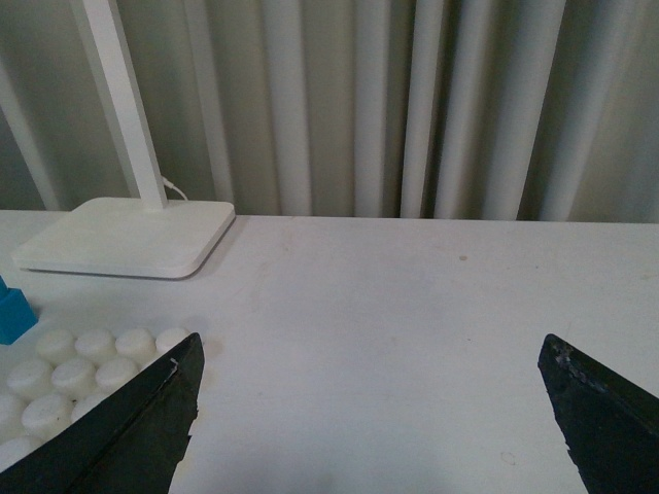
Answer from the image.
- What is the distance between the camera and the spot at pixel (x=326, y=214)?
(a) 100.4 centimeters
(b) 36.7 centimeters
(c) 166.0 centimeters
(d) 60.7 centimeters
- d
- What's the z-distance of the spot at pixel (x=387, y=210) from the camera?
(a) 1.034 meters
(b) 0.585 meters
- b
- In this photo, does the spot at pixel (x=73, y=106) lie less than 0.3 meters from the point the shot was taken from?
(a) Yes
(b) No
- b
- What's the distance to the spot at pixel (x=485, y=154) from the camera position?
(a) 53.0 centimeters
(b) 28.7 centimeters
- a
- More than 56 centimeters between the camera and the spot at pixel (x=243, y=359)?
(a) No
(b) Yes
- a
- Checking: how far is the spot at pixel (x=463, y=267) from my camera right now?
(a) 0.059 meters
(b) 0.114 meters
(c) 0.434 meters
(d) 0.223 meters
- c
